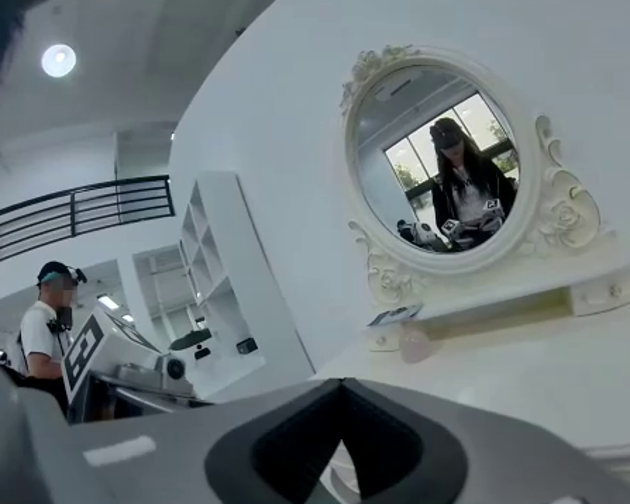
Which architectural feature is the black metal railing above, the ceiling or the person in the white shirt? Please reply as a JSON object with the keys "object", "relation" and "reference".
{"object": "black metal railing", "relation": "above", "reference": "person in the white shirt"}
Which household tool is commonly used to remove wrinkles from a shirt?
A clothes iron
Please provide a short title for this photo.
Gripper before an ornate vanity mirror
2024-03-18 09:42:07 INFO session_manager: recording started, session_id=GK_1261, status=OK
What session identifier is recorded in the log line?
GK_1261
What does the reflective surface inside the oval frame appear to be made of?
It appears to be made of mirrored glass.
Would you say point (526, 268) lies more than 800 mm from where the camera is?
No.
